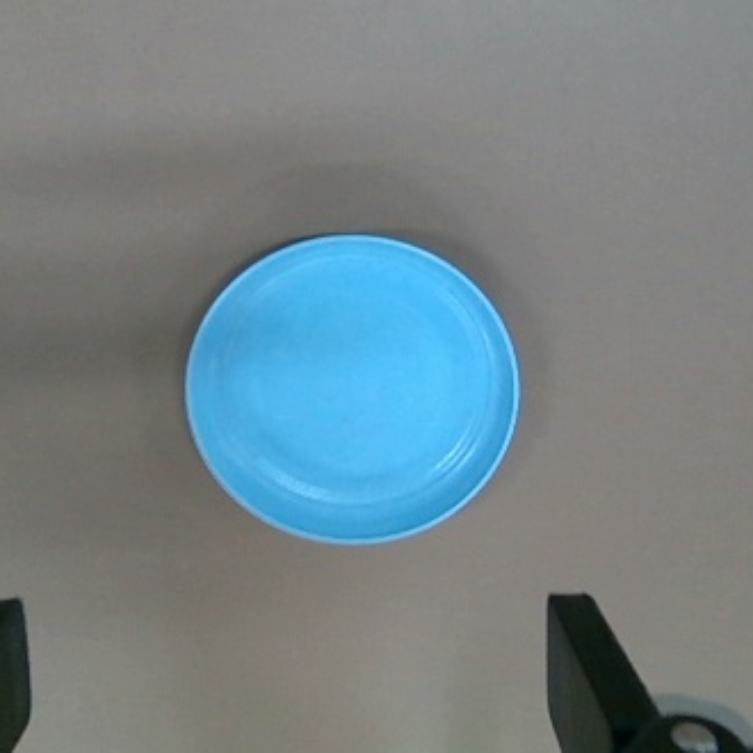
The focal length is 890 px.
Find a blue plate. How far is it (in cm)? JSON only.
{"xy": [352, 368], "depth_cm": 54.0}
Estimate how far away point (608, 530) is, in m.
0.573
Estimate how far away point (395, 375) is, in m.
0.540
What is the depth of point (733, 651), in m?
0.597
